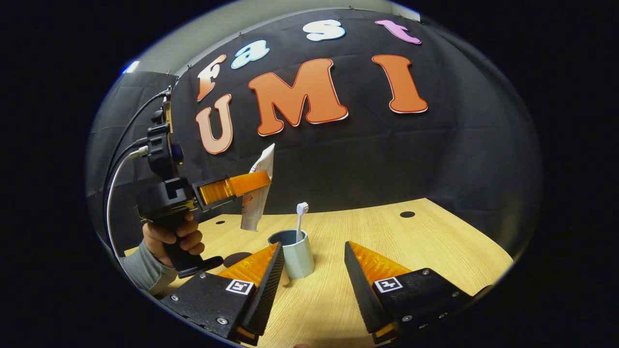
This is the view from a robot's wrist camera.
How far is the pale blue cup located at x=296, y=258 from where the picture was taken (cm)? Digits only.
26.7
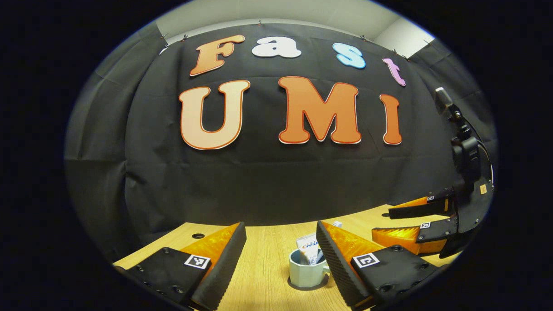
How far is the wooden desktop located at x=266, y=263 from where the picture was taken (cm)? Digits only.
32.8
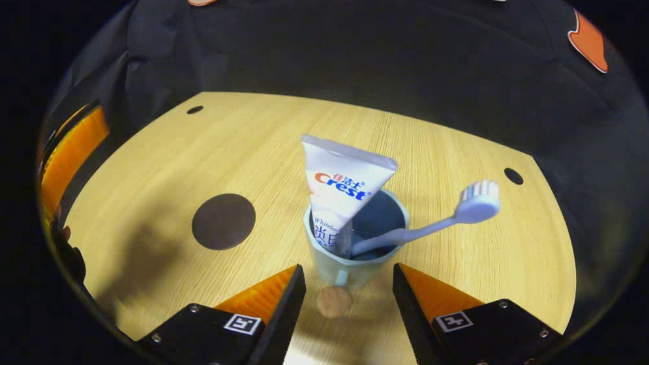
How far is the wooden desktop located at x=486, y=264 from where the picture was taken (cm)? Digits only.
20.3
